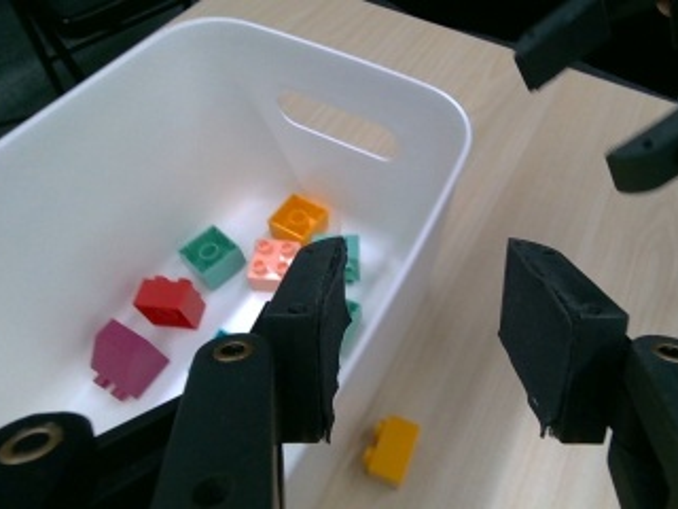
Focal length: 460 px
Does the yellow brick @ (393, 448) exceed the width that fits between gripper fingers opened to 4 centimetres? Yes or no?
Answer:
No
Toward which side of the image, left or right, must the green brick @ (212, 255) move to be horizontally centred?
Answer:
right
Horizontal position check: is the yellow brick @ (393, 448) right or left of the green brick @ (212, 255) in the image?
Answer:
right
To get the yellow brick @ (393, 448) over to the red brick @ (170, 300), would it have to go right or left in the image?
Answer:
left
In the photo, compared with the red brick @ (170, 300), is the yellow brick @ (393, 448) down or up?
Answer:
down
